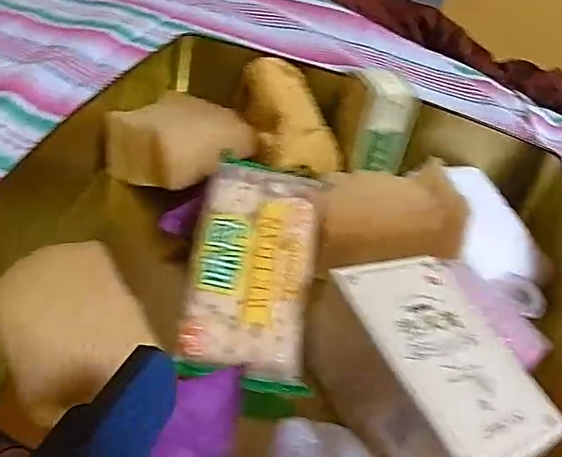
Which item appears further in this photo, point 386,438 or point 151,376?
point 386,438

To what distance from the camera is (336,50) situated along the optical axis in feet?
1.476

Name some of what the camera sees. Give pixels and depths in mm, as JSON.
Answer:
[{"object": "white box", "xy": [450, 356], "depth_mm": 173}, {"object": "green tea box", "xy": [383, 122], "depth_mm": 280}, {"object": "cracker packet", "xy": [248, 273], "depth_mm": 215}]

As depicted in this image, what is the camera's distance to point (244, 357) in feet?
0.651

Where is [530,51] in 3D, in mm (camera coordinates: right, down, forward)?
(490, -356, 904)

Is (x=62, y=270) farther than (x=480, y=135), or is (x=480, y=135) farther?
(x=480, y=135)

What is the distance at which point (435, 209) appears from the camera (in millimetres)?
246

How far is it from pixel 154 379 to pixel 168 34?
15.20 inches

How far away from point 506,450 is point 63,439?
0.433 ft

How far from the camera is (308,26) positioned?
0.475 m

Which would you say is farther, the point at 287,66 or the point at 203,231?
the point at 287,66

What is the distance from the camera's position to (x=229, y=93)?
350 mm

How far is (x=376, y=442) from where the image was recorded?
0.589ft

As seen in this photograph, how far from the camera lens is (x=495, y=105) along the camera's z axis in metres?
0.432

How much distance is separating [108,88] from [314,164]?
124 mm

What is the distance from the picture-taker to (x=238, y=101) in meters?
0.292

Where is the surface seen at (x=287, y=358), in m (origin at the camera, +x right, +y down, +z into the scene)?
(0.001, 0.052, 0.202)

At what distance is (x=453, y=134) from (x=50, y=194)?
25.0cm
